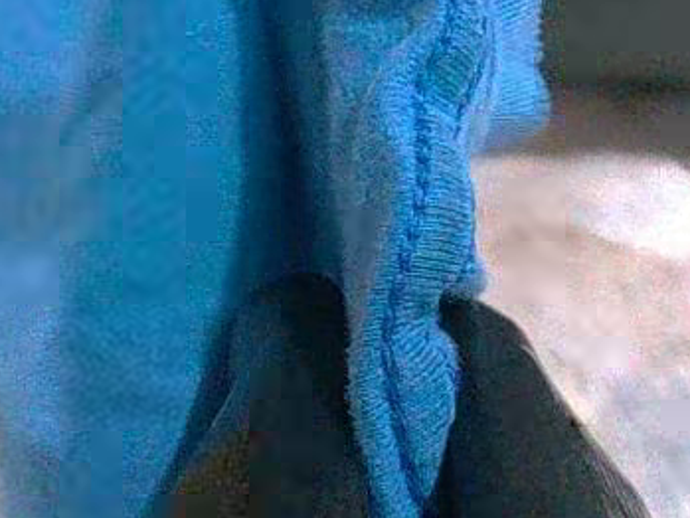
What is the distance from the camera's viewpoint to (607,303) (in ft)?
2.993

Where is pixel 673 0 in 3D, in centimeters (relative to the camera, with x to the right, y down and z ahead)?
(35.6, -28.1, 88.4)

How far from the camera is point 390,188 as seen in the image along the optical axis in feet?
0.218

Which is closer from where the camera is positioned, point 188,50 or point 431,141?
point 431,141

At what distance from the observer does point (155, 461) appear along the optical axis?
0.093m

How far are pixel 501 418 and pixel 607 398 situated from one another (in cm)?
83.9

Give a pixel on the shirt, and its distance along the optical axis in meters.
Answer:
[192,97], 0.101 meters

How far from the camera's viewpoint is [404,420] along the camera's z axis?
6.3 cm

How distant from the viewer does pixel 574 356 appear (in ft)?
2.904

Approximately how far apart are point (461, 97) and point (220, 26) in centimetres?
4.0

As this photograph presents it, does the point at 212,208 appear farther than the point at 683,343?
No

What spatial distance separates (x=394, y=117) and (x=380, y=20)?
0.014 metres

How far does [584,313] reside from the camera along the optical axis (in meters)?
0.912

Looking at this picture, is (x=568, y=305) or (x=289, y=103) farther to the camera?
(x=568, y=305)

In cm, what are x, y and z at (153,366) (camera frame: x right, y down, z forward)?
(-2.3, 1.3, 9.6)

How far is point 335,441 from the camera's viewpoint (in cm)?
6.0

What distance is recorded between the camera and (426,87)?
7.2cm

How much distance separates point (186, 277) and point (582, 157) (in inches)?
39.62
